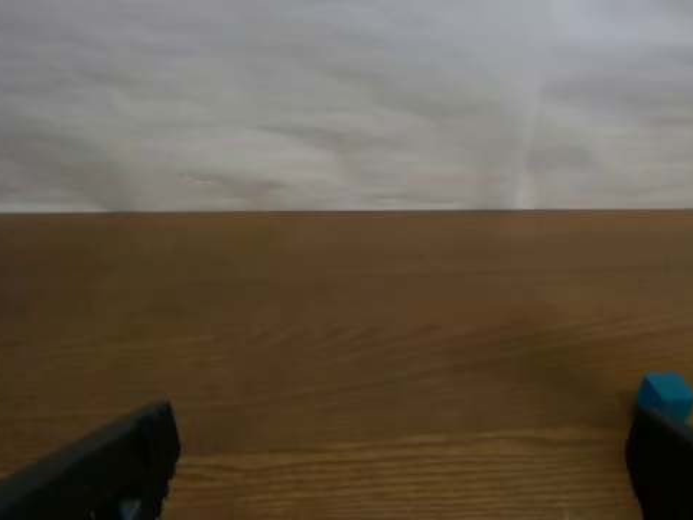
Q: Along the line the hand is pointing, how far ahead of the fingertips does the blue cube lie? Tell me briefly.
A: The blue cube: 0.190 metres.
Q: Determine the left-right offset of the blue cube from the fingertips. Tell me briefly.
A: Roughly 0.176 metres to the right.
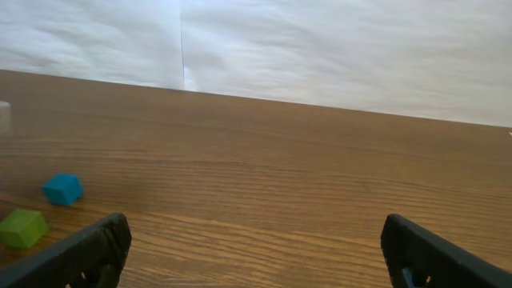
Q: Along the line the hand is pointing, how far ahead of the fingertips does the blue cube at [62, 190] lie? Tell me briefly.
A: The blue cube at [62, 190]: 0.167 metres.
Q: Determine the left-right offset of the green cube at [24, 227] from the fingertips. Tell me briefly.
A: Roughly 0.228 metres to the left.
